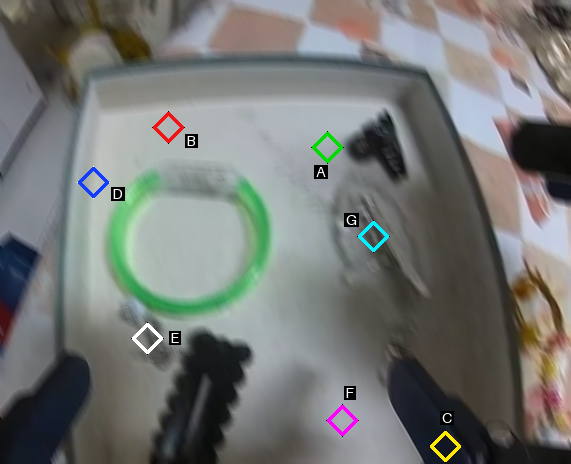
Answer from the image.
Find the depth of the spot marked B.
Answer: 19.5 cm.
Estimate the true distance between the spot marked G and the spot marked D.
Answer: 15.5 cm.
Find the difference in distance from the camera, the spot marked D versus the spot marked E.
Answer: 2.3 cm.
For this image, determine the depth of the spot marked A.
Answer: 20.5 cm.
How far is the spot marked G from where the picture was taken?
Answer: 18.8 cm.
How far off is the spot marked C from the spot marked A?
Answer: 16.9 cm.
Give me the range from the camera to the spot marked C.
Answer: 7.0 cm.
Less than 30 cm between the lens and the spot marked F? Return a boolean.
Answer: True
